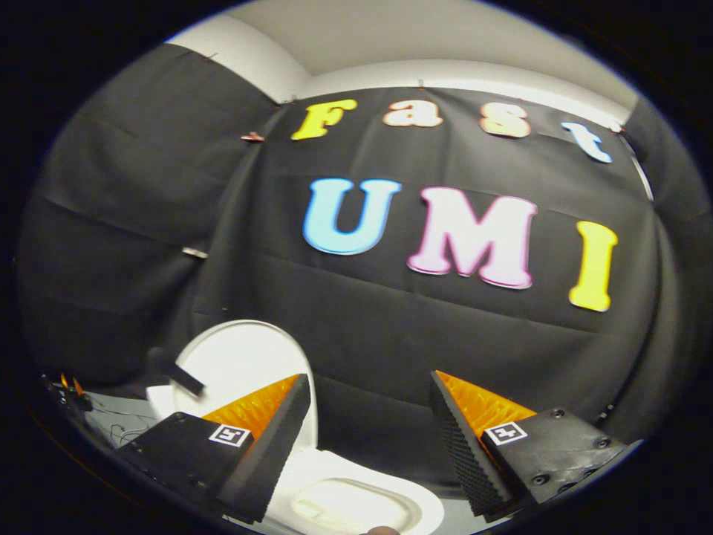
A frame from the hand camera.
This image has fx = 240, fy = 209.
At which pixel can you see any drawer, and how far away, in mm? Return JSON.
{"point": null, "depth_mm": null}
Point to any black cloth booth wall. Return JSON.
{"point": [372, 334]}
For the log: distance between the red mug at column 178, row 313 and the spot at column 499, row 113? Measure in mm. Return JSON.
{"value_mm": null}
